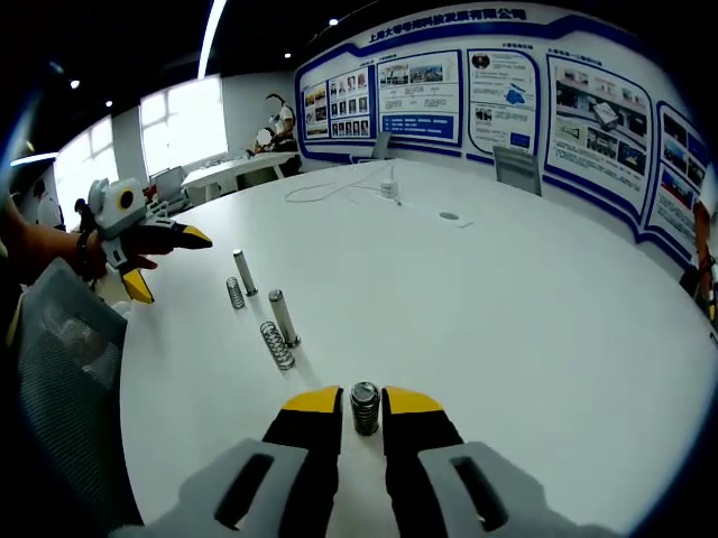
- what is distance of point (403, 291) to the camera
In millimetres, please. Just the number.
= 261
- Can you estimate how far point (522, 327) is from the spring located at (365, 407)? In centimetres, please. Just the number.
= 19.0
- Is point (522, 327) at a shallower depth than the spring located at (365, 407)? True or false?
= false
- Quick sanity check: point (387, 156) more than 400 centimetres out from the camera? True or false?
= false
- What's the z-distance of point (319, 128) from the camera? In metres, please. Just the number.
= 3.472
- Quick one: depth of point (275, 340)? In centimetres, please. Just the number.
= 19.4
